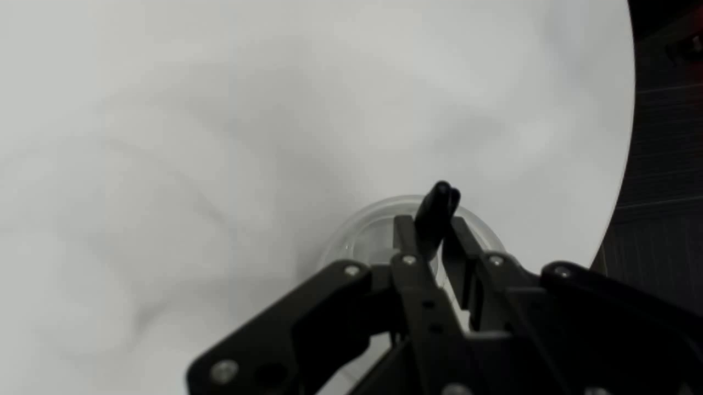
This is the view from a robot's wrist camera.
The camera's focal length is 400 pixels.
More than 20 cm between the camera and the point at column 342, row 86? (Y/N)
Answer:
Y
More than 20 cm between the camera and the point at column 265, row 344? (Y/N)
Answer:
N
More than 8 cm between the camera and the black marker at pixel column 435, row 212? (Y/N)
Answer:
Y
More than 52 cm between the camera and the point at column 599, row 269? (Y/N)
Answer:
Y
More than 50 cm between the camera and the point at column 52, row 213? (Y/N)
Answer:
N
